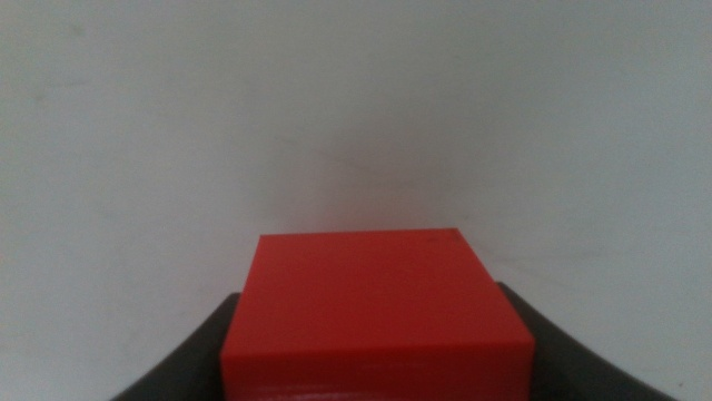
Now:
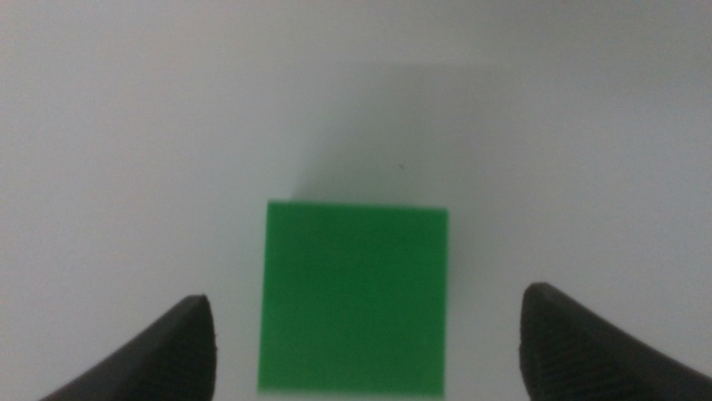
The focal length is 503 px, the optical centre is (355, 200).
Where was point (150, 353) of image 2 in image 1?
on the gripper
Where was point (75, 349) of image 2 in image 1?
out of view
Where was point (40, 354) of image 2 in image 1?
out of view
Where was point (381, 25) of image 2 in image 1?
out of view
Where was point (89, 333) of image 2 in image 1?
out of view
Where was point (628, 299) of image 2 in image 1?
out of view
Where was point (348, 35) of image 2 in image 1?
out of view
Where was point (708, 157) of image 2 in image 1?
out of view
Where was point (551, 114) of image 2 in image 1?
out of view
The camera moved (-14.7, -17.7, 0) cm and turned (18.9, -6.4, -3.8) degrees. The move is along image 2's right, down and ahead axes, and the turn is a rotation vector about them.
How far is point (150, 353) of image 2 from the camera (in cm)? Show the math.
In image 1: it moves with the camera, so can't triangulate
Estimated depth ≈ 9.0 cm
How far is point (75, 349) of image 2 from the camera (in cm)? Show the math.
In image 1: out of view, so can't triangulate
Estimated depth ≈ 17.8 cm
